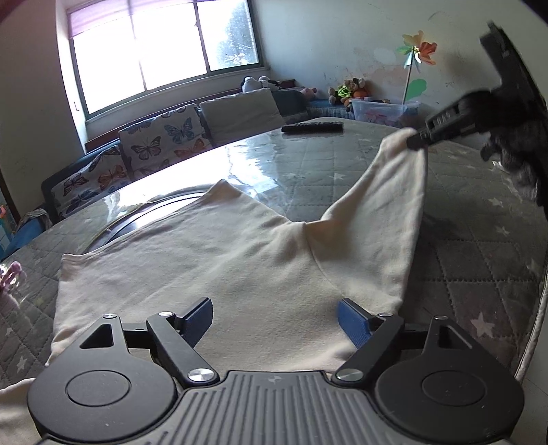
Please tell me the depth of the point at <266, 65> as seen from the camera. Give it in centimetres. Depth: 251.9 centimetres.
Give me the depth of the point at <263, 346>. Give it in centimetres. 15.4 centimetres from the camera.
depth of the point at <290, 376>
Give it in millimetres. Maybe 61 millimetres.
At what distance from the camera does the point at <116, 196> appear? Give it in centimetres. Roughly 48.8 centimetres from the viewpoint.
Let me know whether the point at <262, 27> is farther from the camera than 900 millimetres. Yes.
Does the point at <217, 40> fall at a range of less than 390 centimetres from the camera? Yes.
